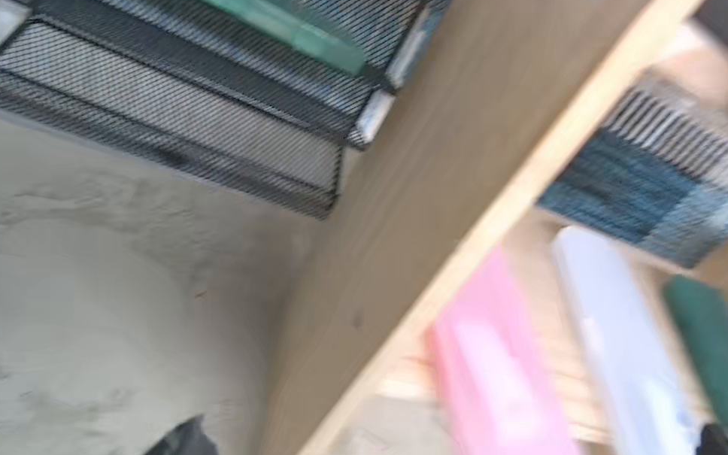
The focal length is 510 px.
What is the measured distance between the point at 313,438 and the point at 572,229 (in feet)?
0.865

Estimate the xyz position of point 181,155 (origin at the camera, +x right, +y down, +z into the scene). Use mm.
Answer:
(-198, -81, 614)

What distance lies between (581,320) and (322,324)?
196 millimetres

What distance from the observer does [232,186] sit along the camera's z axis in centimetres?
63.0

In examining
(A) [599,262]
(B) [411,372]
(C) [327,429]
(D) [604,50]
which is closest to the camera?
(D) [604,50]

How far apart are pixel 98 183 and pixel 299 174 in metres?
0.198

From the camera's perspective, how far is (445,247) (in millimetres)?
231

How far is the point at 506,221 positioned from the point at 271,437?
0.301m

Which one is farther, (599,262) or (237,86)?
(237,86)

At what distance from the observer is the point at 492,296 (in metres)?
0.331

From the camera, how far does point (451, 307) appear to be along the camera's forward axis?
0.312 metres

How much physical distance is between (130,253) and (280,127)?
188 millimetres

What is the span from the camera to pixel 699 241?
0.727 metres

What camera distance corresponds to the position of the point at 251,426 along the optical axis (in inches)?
18.58

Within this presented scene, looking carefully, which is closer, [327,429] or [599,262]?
[327,429]

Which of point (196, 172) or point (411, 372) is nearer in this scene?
point (411, 372)

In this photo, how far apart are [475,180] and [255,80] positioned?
0.395 metres

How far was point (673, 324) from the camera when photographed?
43.2 centimetres

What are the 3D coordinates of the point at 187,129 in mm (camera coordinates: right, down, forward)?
(-189, -106, 601)

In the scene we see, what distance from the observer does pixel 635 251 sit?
48.4 centimetres

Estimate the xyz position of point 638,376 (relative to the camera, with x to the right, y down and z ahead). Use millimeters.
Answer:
(196, 99, 343)

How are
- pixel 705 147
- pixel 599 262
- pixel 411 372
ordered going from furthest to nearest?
pixel 705 147 → pixel 599 262 → pixel 411 372

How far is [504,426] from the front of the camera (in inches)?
10.79
